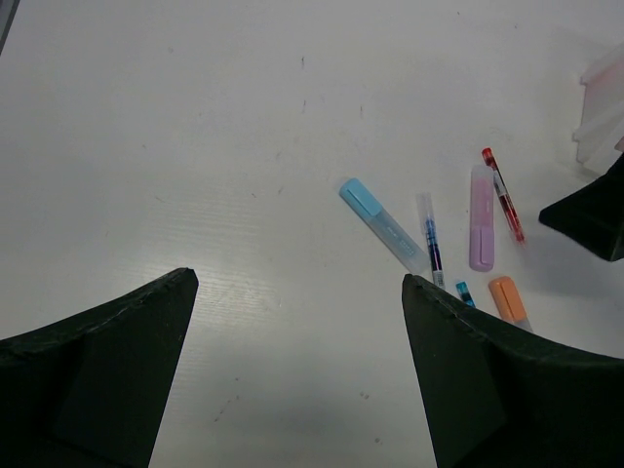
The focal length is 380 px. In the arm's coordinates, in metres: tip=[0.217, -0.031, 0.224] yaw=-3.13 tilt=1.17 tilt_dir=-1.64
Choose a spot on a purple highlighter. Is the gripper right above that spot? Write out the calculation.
Purple highlighter: at (482, 185)
Spot straight below the gripper: (263, 318)
Error right in the image ≈ 0.232 m
Error up in the image ≈ 0.146 m
Image right, in the arm's axes = (cos(yaw), sin(yaw)) = (cos(-3.13), sin(-3.13)) = (-1.000, -0.012)
Image up, in the arm's axes = (-sin(yaw), cos(yaw)) = (0.012, -1.000)
Move = error right × image right + error up × image up = 0.232 × (-1.000, -0.012) + 0.146 × (0.012, -1.000) = (-0.230, -0.149) m
New position = tip + move = (0.217, -0.031) + (-0.230, -0.149) = (-0.013, -0.180) m
Distance to move = √((-0.230)² + (-0.149)²) = 0.274 m
Lined up (within 0.02 m)? 0.274 ≥ 0.02, so no
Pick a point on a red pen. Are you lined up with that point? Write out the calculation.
Red pen: at (501, 190)
Spot straight below the gripper: (263, 318)
Error right in the image ≈ 0.257 m
Error up in the image ≈ 0.143 m
Image right, in the arm's axes = (cos(yaw), sin(yaw)) = (cos(-3.13), sin(-3.13)) = (-1.000, -0.012)
Image up, in the arm's axes = (-sin(yaw), cos(yaw)) = (0.012, -1.000)
Move = error right × image right + error up × image up = 0.257 × (-1.000, -0.012) + 0.143 × (0.012, -1.000) = (-0.255, -0.146) m
New position = tip + move = (0.217, -0.031) + (-0.255, -0.146) = (-0.038, -0.177) m
Distance to move = √((-0.255)² + (-0.146)²) = 0.294 m
Lined up (within 0.02 m)? 0.294 ≥ 0.02, so no
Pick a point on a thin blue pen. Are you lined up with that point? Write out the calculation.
Thin blue pen: at (425, 207)
Spot straight below the gripper: (263, 318)
Error right in the image ≈ 0.167 m
Error up in the image ≈ 0.119 m
Image right, in the arm's axes = (cos(yaw), sin(yaw)) = (cos(-3.13), sin(-3.13)) = (-1.000, -0.012)
Image up, in the arm's axes = (-sin(yaw), cos(yaw)) = (0.012, -1.000)
Move = error right × image right + error up × image up = 0.167 × (-1.000, -0.012) + 0.119 × (0.012, -1.000) = (-0.166, -0.121) m
New position = tip + move = (0.217, -0.031) + (-0.166, -0.121) = (0.051, -0.152) m
Distance to move = √((-0.166)² + (-0.121)²) = 0.205 m
Lined up (within 0.02 m)? 0.205 ≥ 0.02, so no
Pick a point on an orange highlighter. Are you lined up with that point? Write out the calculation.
Orange highlighter: at (503, 290)
Spot straight below the gripper: (263, 318)
Error right in the image ≈ 0.241 m
Error up in the image ≈ 0.032 m
Image right, in the arm's axes = (cos(yaw), sin(yaw)) = (cos(-3.13), sin(-3.13)) = (-1.000, -0.012)
Image up, in the arm's axes = (-sin(yaw), cos(yaw)) = (0.012, -1.000)
Move = error right × image right + error up × image up = 0.241 × (-1.000, -0.012) + 0.032 × (0.012, -1.000) = (-0.241, -0.035) m
New position = tip + move = (0.217, -0.031) + (-0.241, -0.035) = (-0.024, -0.066) m
Distance to move = √((-0.241)² + (-0.035)²) = 0.244 m
Lined up (within 0.02 m)? 0.244 ≥ 0.02, so no
